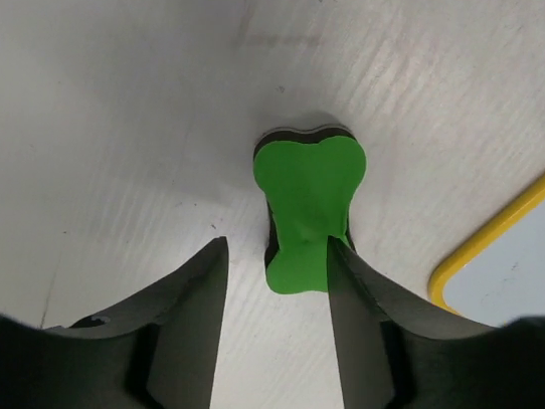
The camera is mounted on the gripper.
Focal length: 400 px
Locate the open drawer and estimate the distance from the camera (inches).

no open drawer in this image

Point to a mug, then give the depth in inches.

no mug visible

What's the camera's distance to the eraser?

5.7 inches

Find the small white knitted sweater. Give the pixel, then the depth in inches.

not found

